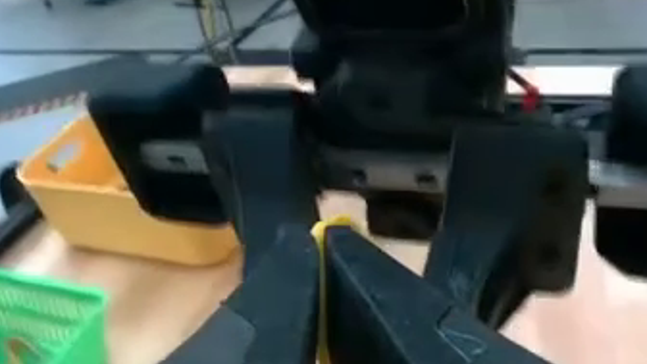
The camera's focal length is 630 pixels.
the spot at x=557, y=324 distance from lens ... 16.7in
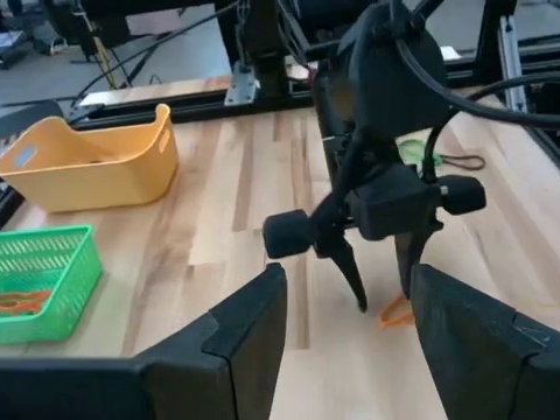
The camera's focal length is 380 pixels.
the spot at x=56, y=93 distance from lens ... 124.5in
